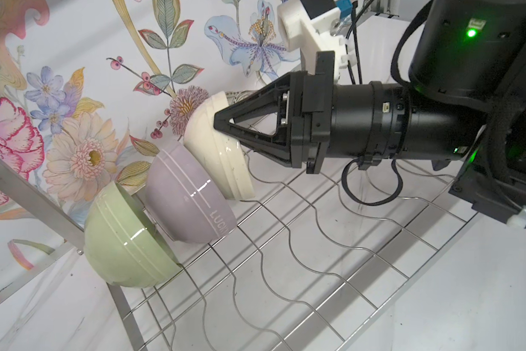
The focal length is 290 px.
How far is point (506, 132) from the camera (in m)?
0.180
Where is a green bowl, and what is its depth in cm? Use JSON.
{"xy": [130, 256], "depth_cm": 26.2}
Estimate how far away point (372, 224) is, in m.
0.332
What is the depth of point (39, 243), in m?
0.478
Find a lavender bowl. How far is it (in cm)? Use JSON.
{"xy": [187, 204], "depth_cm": 27.3}
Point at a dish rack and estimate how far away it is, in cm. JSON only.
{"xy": [270, 297], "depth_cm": 31.9}
